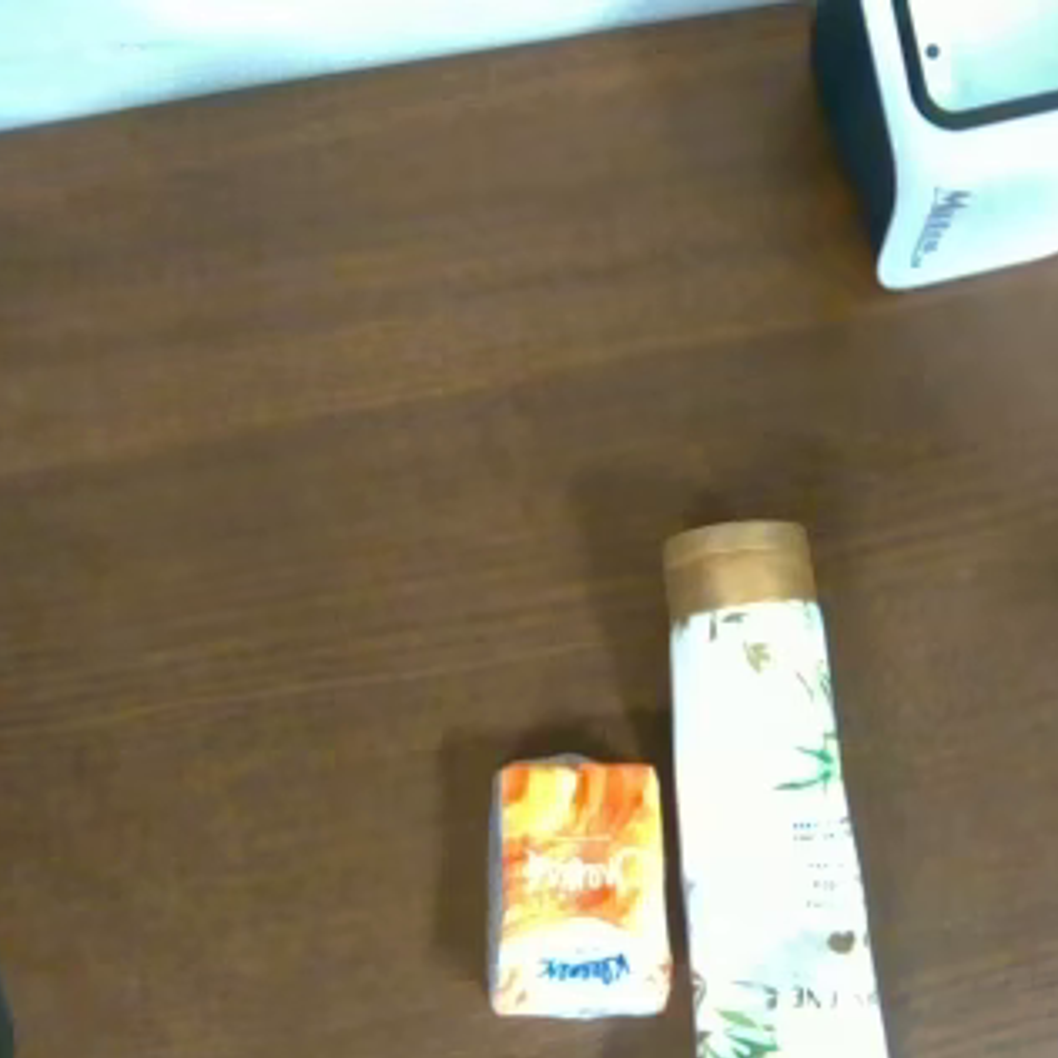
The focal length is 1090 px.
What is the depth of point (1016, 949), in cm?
35.9
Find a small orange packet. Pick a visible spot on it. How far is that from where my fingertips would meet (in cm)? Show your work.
Where the fingertips would meet: pixel (541, 990), depth ≈ 9.5 cm
Small orange packet: pixel (584, 965), depth ≈ 33.3 cm
Ahead = object depth − fingertip depth = 33.3 − 9.5 = 23.8 cm
Right of the fingertips ≈ 1.1 cm
Down from the fingertips ≈ 7.7 cm
Distance = √(ahead² + right² + down²) = √(23.8² + 1.1² + 7.7²) = 25.0 cm
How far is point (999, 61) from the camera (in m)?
0.366
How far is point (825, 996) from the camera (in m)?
0.315
